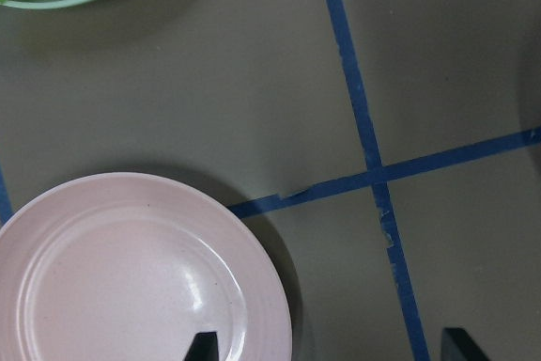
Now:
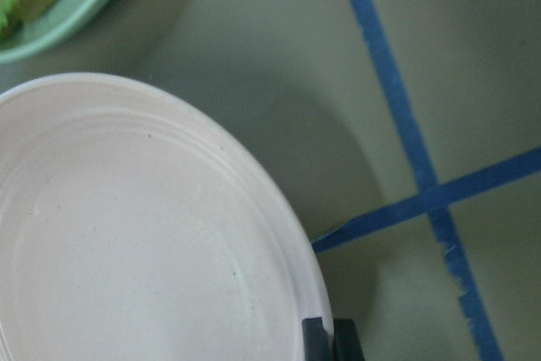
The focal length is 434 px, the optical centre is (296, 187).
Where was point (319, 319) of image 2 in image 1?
on the gripper
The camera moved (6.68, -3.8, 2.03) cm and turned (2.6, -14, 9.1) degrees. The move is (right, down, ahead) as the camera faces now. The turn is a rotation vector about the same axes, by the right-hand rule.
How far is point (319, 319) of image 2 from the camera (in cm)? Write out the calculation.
In image 1: it moves with the camera, so can't triangulate
Estimated depth ≈ 15.7 cm
